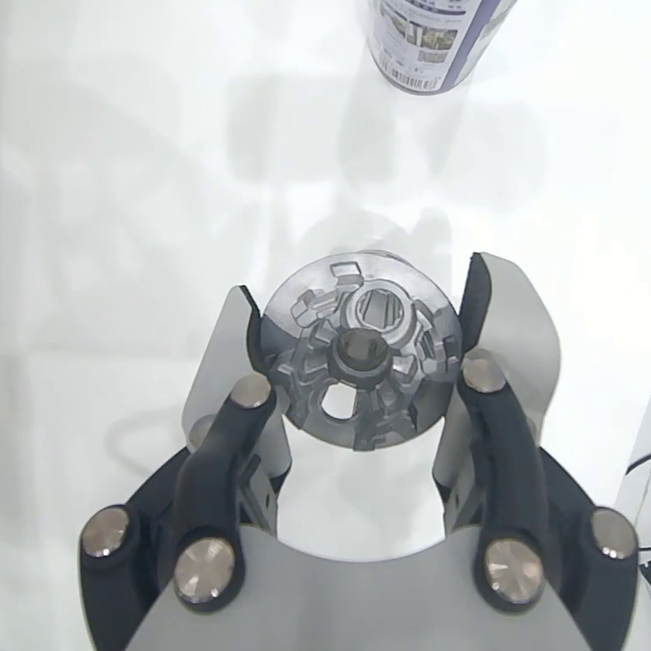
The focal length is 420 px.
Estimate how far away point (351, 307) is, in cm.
10.3
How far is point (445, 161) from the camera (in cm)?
17.1
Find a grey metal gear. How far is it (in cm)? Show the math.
Position in the image: (362, 326)
Opposite edges: (340, 255), (388, 445)
Size in the image = √((388 - 340)² + (445 - 255)²) = 196 px
Physical size ≈ 4.9 cm
Depth = focal length × physical size / size in the image = 420 × 4.9 / 196 = 10.5 cm
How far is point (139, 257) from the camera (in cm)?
18.2
